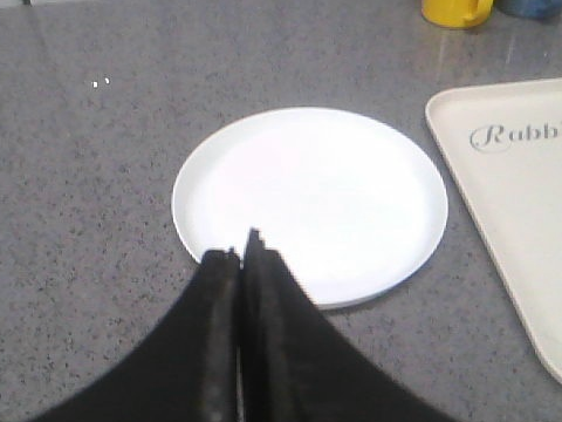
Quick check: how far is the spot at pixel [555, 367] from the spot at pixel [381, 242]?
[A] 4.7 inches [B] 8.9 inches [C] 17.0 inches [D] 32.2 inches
[A] 4.7 inches

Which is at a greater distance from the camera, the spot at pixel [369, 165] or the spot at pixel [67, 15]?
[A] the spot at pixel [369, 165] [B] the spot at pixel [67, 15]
[B] the spot at pixel [67, 15]

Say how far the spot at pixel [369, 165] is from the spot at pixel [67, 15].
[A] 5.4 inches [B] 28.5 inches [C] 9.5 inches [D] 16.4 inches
[D] 16.4 inches

